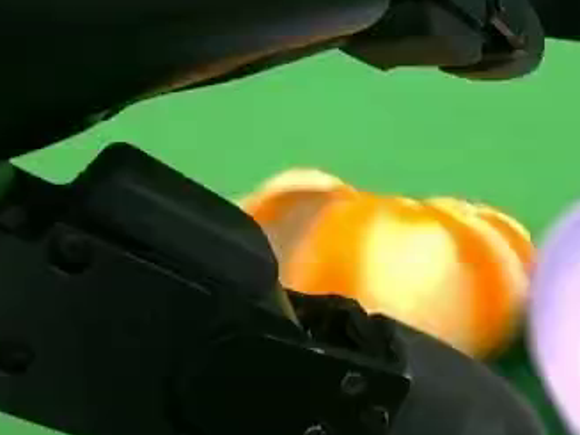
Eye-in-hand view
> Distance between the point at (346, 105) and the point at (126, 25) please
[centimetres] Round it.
It's about 33 centimetres.
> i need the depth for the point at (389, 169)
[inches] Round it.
Depth: 13 inches.
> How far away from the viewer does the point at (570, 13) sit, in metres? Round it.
The point at (570, 13) sits about 0.84 metres away.
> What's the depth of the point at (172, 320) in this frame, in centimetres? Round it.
Approximately 9 centimetres.
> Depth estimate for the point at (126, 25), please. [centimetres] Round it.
I'd say 6 centimetres.
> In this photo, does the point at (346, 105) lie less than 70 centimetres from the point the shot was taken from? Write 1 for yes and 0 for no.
1
